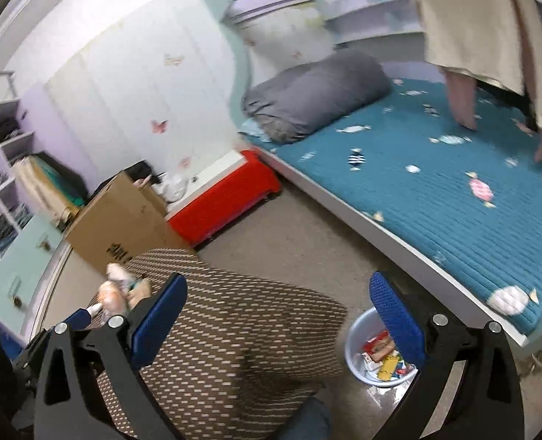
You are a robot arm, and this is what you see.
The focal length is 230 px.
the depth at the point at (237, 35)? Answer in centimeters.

Approximately 126.1 cm.

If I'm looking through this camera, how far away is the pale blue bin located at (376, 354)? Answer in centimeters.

Depth: 60.3 cm.

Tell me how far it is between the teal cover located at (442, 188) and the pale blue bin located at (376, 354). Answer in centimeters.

They're about 57.1 cm apart.

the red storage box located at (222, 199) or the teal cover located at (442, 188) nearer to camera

the teal cover

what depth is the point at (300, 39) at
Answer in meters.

The point at (300, 39) sits about 1.414 m away.

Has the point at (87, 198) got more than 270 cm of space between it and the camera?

No.

